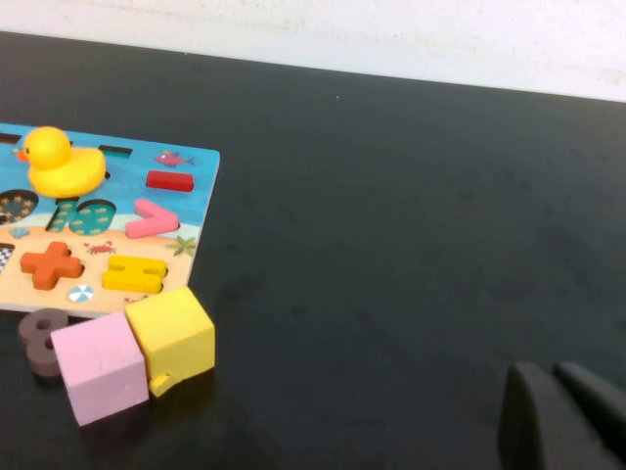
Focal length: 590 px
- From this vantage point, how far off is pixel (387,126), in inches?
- 20.9 in
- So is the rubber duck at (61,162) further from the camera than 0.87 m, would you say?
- No
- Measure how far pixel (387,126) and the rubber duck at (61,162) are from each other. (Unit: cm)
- 27.8 cm
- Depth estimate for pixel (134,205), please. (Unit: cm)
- 39.9 cm
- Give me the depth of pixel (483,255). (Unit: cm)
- 41.7 cm
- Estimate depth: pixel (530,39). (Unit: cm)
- 58.3 cm
